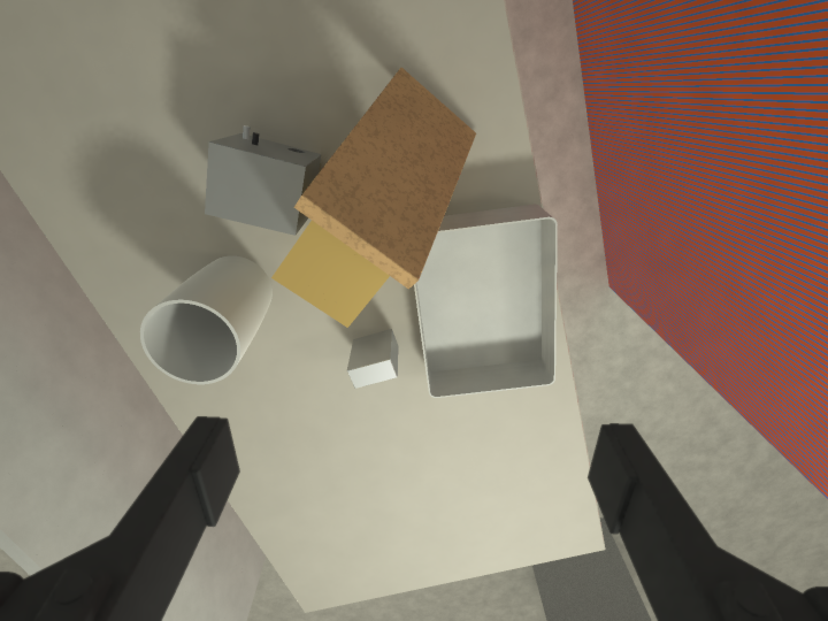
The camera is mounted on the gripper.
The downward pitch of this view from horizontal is 64 deg.
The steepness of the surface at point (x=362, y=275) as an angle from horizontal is 0 deg.
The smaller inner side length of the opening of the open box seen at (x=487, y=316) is 14.6cm.
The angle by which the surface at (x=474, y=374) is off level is 90 deg.
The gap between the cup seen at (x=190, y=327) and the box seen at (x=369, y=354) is 10.5cm.
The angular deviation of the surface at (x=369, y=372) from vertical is 89 deg.
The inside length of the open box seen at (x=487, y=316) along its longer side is 19.9cm.
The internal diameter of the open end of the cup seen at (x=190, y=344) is 8.3cm.
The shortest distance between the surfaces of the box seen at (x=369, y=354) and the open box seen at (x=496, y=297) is 3.2cm.
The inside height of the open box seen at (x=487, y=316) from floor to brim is 5.3cm.
